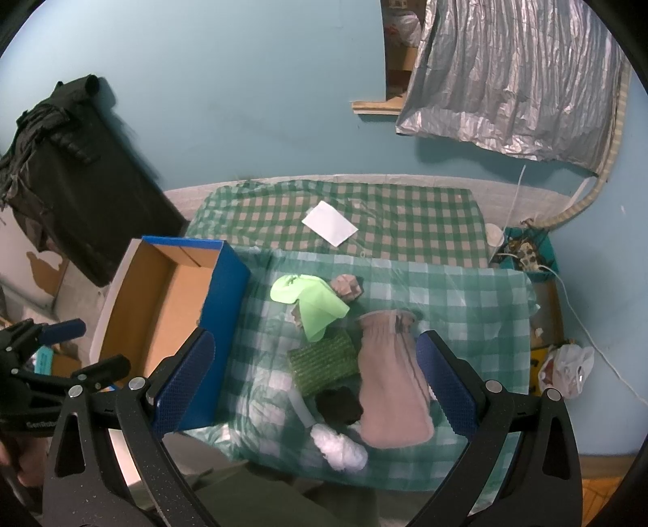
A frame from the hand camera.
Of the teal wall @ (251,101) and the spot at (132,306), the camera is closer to the spot at (132,306).
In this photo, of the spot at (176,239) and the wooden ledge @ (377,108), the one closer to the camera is the spot at (176,239).
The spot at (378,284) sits 16.5 inches from the camera.
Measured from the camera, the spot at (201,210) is 41.7 inches away.
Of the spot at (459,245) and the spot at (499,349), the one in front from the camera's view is the spot at (499,349).
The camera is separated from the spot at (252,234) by 37.8 inches.
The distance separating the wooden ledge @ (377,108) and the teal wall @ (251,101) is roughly 15.8 inches.
